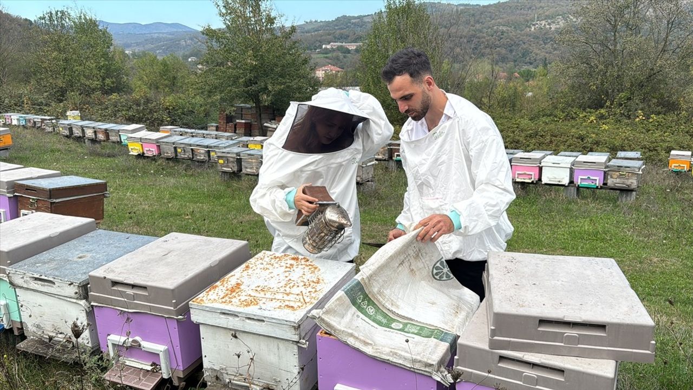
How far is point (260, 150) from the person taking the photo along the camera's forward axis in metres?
7.72

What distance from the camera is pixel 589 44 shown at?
15102 mm

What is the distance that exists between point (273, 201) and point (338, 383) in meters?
0.99

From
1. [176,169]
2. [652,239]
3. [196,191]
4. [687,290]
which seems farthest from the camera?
[176,169]

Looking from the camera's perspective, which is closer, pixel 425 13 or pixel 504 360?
pixel 504 360

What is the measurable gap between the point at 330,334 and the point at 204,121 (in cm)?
1820

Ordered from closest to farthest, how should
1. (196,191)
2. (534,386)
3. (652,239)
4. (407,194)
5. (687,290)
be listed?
(534,386) < (407,194) < (687,290) < (652,239) < (196,191)

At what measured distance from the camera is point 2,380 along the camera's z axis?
7.11 ft

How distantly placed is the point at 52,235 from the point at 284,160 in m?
1.36

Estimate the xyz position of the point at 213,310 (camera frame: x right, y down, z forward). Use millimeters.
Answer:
(-495, 430, 1760)

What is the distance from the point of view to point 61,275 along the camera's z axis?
2.10 metres

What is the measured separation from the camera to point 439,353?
1476mm

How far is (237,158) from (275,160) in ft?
18.2

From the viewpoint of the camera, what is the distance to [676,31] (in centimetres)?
1463

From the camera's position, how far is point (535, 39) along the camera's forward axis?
4644 centimetres

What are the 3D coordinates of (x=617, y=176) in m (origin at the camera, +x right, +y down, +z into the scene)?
(3.62, -0.24, 6.31)

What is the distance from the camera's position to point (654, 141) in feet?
34.2

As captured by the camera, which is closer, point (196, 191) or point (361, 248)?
point (361, 248)

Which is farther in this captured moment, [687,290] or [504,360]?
[687,290]

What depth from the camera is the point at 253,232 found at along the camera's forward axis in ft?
18.5

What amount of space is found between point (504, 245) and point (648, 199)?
19.0 ft

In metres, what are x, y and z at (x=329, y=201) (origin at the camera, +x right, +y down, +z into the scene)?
(-0.07, 0.03, 2.15)

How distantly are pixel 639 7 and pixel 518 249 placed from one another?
1388 centimetres
